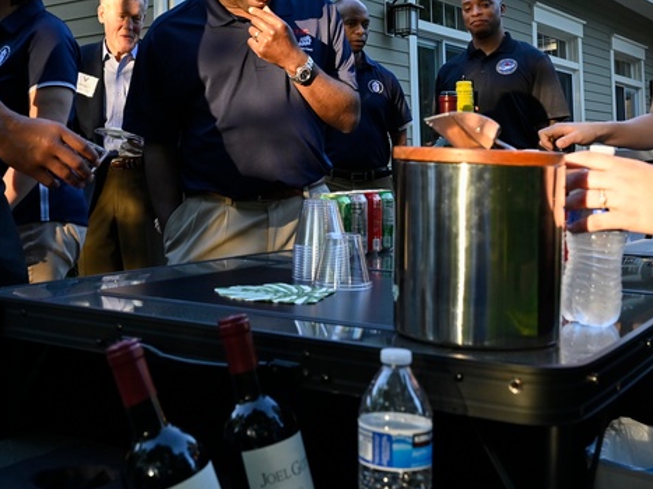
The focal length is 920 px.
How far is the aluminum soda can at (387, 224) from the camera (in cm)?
262.0
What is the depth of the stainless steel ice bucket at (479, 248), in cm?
118.7
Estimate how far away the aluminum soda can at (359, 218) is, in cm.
232.4
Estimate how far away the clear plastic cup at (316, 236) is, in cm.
200.0
